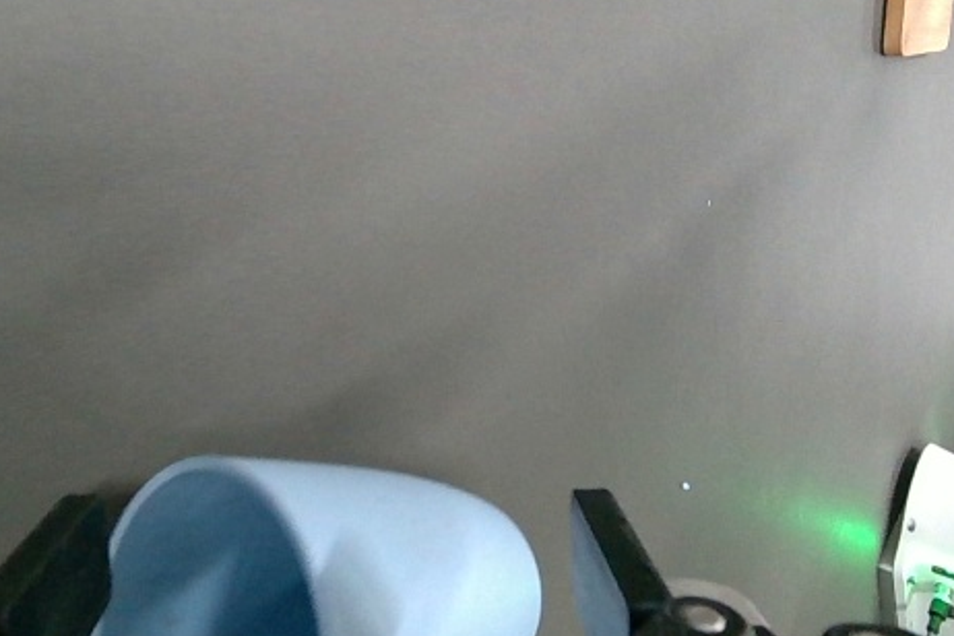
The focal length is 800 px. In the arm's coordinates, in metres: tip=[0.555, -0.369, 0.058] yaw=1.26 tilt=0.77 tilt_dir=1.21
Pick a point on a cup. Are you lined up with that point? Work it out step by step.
Cup: at (347, 597)
Going straight down, the gripper lands at: (337, 542)
Gap right in the picture ≈ -0.003 m
Gap up in the picture ≈ -0.008 m
Picture right, in the arm's axes = (cos(yaw), sin(yaw)) = (cos(1.26), sin(1.26)) = (0.306, 0.952)
Picture up, in the arm's axes = (-sin(yaw), cos(yaw)) = (-0.952, 0.306)
Move = gap right × picture right + gap up × picture up = -0.003 × (0.306, 0.952) + (-0.008) × (-0.952, 0.306) = (0.007, -0.005) m
New position = tip + move = (0.555, -0.369) + (0.007, -0.005) = (0.562, -0.374) m
Length of the move = √(0.007² + (-0.005)²) = 0.009 m
Lined up (within 0.02 m)? 0.009 < 0.02, so yes
